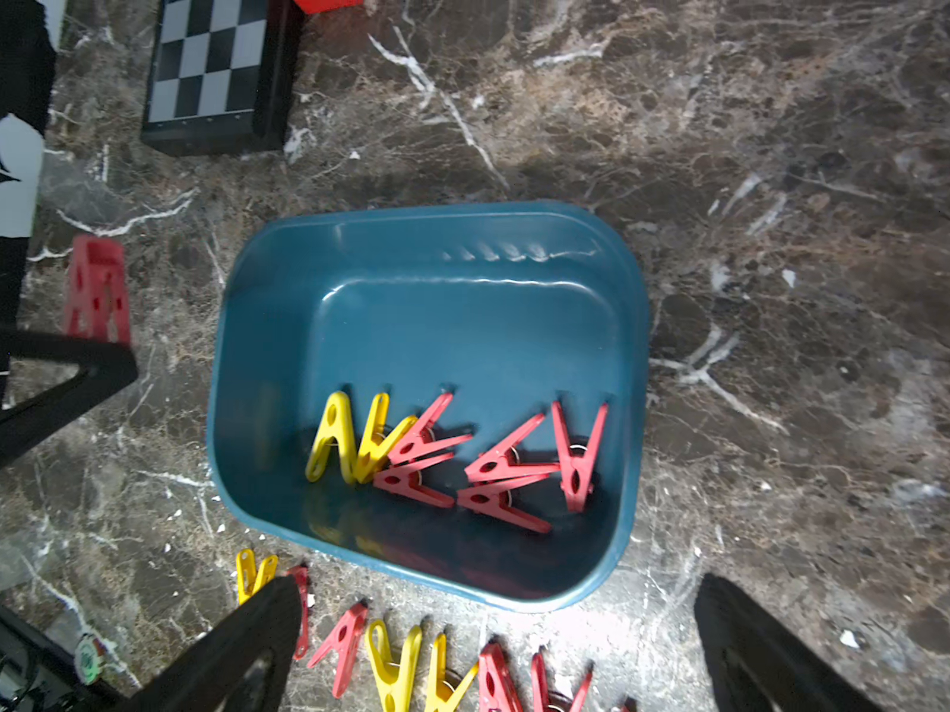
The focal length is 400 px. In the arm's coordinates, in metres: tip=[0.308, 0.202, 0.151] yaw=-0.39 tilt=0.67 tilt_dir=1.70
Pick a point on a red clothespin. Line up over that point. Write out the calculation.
Red clothespin: at (578, 466)
Spot straight below the gripper: (582, 495)
Gap right in the image ≈ -0.003 m
Gap up in the image ≈ 0.014 m
Image right, in the arm's axes = (cos(yaw), sin(yaw)) = (cos(-0.39), sin(-0.39)) = (0.925, -0.380)
Image up, in the arm's axes = (-sin(yaw), cos(yaw)) = (0.380, 0.925)
Move = gap right × image right + gap up × image up = -0.003 × (0.925, -0.380) + 0.014 × (0.380, 0.925) = (0.003, 0.014) m
Target = tip + move = (0.308, 0.202) + (0.003, 0.014) = (0.311, 0.216) m
Distance to move = √(0.003² + 0.014²) = 0.014 m
Lined up before the move (within 0.02 m)? 0.014 < 0.02, so yes
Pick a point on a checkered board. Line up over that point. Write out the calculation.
Checkered board: at (209, 53)
Spot straight below the gripper: (582, 495)
Gap right in the image ≈ -0.288 m
Gap up in the image ≈ 0.306 m
Image right, in the arm's axes = (cos(yaw), sin(yaw)) = (cos(-0.39), sin(-0.39)) = (0.925, -0.380)
Image up, in the arm's axes = (-sin(yaw), cos(yaw)) = (0.380, 0.925)
Move = gap right × image right + gap up × image up = -0.288 × (0.925, -0.380) + 0.306 × (0.380, 0.925) = (-0.150, 0.392) m
Target = tip + move = (0.308, 0.202) + (-0.150, 0.392) = (0.158, 0.594) m
Distance to move = √((-0.150)² + 0.392²) = 0.420 m
Lined up before the move (within 0.02 m)? 0.420 ≥ 0.02, so no
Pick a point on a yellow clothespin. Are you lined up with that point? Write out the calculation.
Yellow clothespin: at (395, 680)
Spot straight below the gripper: (582, 495)
Gap right in the image ≈ -0.118 m
Gap up in the image ≈ -0.116 m
Image right, in the arm's axes = (cos(yaw), sin(yaw)) = (cos(-0.39), sin(-0.39)) = (0.925, -0.380)
Image up, in the arm's axes = (-sin(yaw), cos(yaw)) = (0.380, 0.925)
Move = gap right × image right + gap up × image up = -0.118 × (0.925, -0.380) + (-0.116) × (0.380, 0.925) = (-0.153, -0.062) m
Target = tip + move = (0.308, 0.202) + (-0.153, -0.062) = (0.155, 0.140) m
Distance to move = √((-0.153)² + (-0.062)²) = 0.165 m
Lined up (within 0.02 m)? 0.165 ≥ 0.02, so no
